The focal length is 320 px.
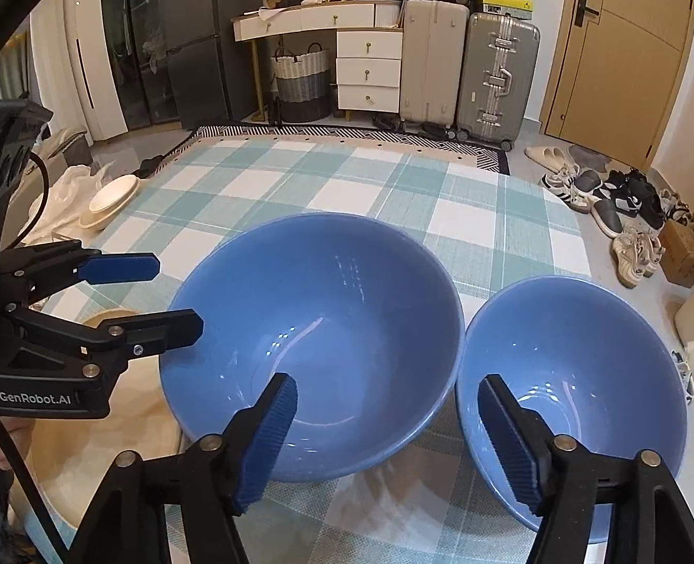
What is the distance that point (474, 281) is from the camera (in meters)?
0.33

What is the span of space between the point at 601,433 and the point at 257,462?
26.9cm

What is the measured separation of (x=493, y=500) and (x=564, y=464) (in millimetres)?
188

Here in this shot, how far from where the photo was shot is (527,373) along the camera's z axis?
0.744 feet

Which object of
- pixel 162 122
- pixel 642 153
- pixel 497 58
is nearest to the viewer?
pixel 497 58

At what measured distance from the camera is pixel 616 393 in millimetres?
185

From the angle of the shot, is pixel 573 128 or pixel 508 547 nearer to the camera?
pixel 508 547

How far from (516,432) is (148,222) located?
22.84 inches

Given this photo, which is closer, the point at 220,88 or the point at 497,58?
the point at 497,58

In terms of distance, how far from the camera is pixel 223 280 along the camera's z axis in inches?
9.41

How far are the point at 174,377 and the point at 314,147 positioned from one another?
1.658 feet

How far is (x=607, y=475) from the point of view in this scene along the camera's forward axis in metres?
0.05

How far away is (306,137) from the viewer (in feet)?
6.00

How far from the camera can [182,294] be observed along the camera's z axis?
20.9 cm

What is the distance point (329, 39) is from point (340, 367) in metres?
2.15

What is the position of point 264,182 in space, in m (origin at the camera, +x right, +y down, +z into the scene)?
(-0.139, -0.163, 0.495)

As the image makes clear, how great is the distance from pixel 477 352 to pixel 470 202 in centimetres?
30.1

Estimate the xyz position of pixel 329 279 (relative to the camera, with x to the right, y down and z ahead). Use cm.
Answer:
(-1.5, -0.2, 27.1)

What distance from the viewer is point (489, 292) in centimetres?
31.9

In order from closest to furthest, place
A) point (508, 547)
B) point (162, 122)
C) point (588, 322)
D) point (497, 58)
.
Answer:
point (508, 547) → point (588, 322) → point (497, 58) → point (162, 122)

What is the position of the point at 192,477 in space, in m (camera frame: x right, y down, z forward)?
(-0.042, 0.049, 0.064)

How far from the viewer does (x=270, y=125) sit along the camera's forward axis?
6.588ft

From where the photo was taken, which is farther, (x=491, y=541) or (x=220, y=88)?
(x=220, y=88)
